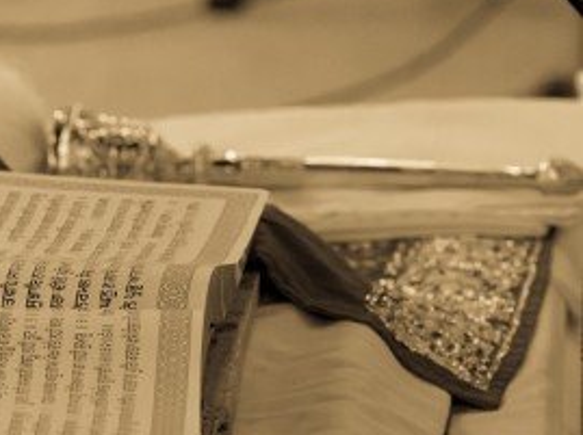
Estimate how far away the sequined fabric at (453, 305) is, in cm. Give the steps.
Endpoints: (335, 247), (545, 247)
Actual size ~ 14.3 cm
Apparent size = 545 - 335 = 210 px
Focal length ~ 4080 px
Distance = focal length * actual size / apparent size = 4080 * 14.3 / 210 = 277.8 cm
